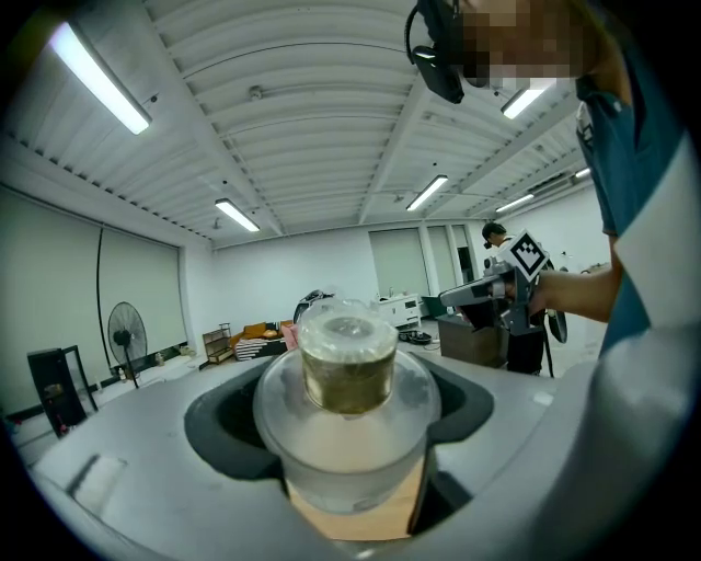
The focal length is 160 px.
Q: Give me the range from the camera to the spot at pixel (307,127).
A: 1.33 metres
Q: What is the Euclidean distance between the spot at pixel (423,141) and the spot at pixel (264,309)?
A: 4.48 metres
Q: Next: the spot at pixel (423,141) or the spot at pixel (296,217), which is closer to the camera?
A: the spot at pixel (423,141)
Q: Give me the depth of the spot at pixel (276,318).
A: 3.78 metres
